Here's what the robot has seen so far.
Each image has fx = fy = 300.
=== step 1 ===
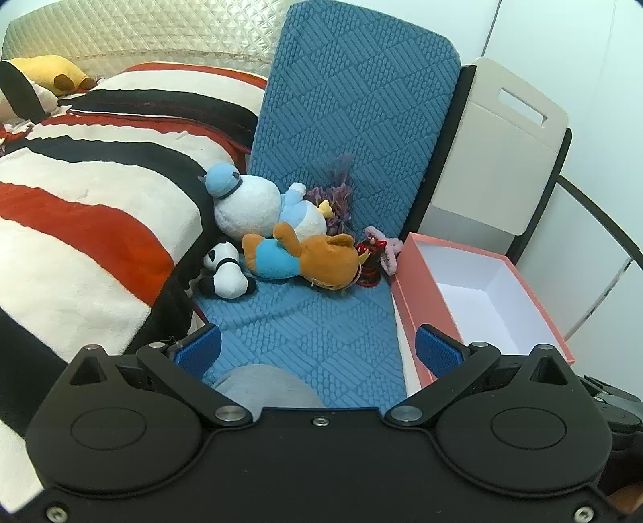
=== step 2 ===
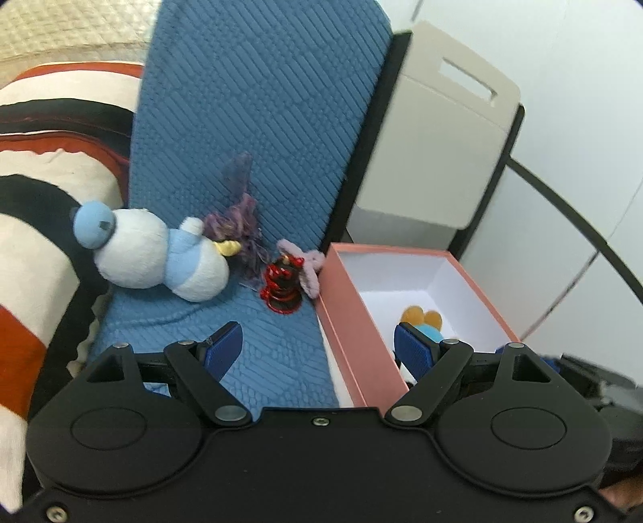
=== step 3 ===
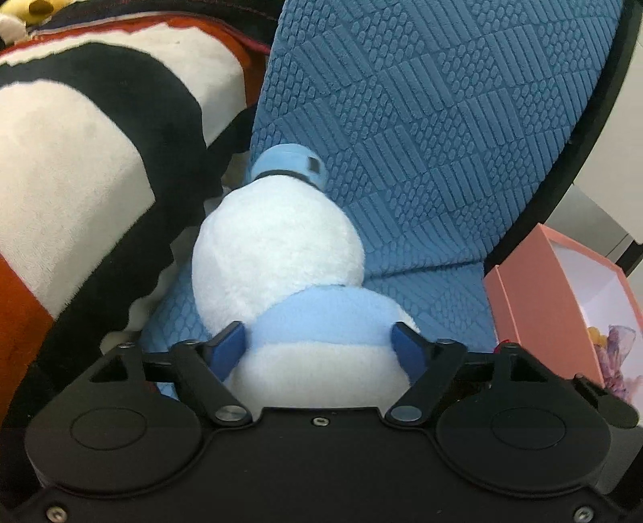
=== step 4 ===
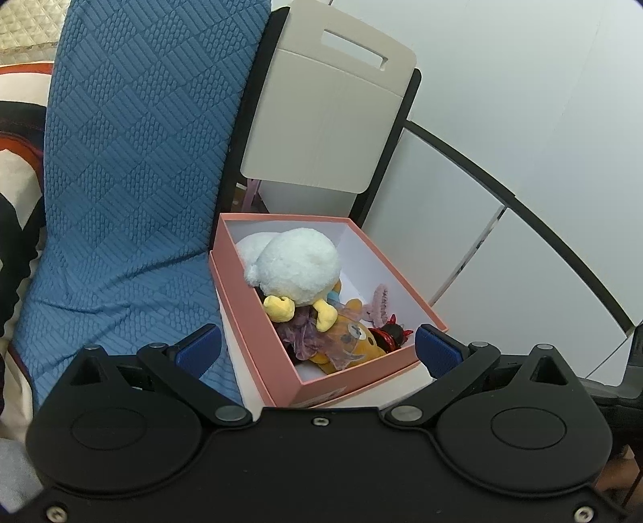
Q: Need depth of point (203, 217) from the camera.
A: approximately 539 millimetres
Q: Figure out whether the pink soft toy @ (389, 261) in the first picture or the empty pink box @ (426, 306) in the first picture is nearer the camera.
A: the empty pink box
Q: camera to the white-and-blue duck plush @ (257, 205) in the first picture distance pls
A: approximately 543 millimetres
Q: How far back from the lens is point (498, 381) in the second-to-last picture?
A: approximately 70 millimetres
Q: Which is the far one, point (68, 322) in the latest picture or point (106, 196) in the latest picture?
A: point (106, 196) in the latest picture
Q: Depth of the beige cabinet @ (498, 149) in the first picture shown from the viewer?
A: approximately 531 millimetres
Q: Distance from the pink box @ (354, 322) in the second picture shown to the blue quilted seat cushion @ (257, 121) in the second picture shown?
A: approximately 350 millimetres
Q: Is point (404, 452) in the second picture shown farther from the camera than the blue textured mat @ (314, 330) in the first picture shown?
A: no
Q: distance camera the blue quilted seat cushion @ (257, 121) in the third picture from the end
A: approximately 434 millimetres
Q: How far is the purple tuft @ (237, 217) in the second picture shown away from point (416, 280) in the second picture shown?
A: approximately 415 millimetres
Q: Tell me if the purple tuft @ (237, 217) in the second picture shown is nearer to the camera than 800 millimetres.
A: yes
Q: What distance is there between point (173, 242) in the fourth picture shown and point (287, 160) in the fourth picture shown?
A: approximately 276 millimetres
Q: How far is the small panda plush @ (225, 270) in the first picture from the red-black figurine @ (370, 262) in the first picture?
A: approximately 296 millimetres
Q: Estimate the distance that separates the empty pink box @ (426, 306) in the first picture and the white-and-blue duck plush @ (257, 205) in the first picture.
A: approximately 357 millimetres
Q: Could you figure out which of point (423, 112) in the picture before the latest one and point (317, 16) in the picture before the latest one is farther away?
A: point (423, 112) in the picture before the latest one
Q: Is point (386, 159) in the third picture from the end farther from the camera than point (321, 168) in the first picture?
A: no
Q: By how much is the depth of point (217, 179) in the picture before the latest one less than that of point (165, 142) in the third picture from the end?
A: 71 millimetres
